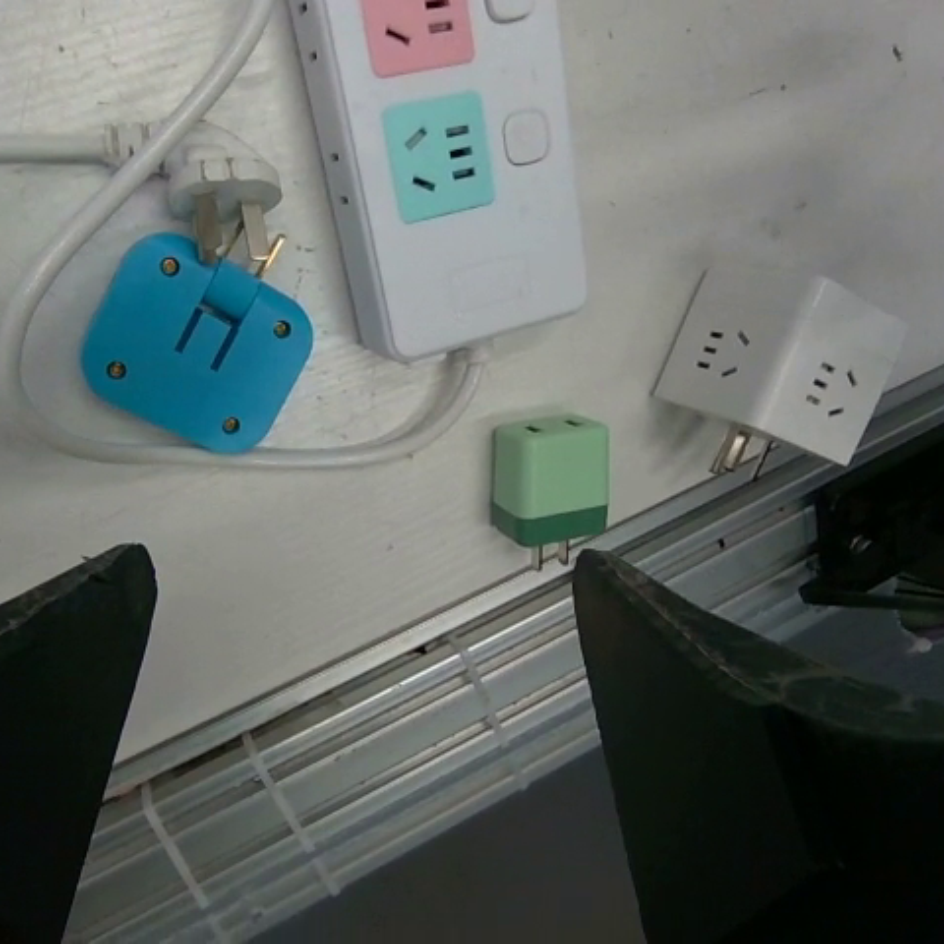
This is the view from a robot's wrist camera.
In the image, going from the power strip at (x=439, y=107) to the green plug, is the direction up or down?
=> down
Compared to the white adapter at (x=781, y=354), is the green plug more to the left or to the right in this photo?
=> left
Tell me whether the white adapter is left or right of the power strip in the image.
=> right
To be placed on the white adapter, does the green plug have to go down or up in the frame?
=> up
